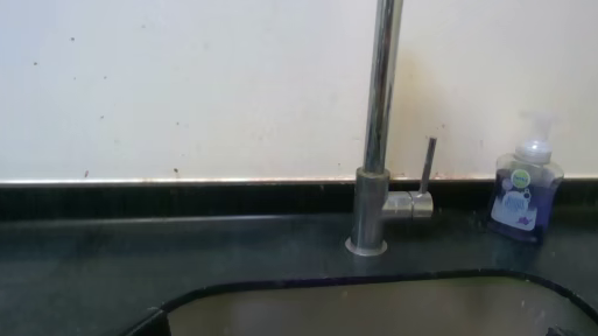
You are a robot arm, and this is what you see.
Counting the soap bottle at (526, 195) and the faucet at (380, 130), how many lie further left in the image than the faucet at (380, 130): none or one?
None
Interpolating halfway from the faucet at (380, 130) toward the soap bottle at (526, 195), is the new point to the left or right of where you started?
Right
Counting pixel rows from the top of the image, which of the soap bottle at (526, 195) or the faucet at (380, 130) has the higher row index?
The soap bottle
